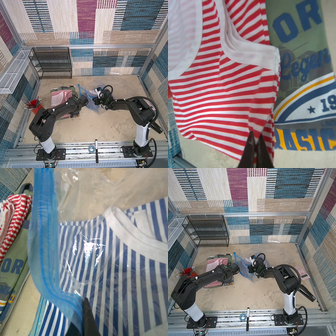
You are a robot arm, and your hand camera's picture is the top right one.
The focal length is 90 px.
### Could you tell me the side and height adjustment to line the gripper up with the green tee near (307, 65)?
right 5.3 centimeters; up 5.8 centimeters

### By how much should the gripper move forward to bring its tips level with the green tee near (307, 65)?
3.1 centimeters

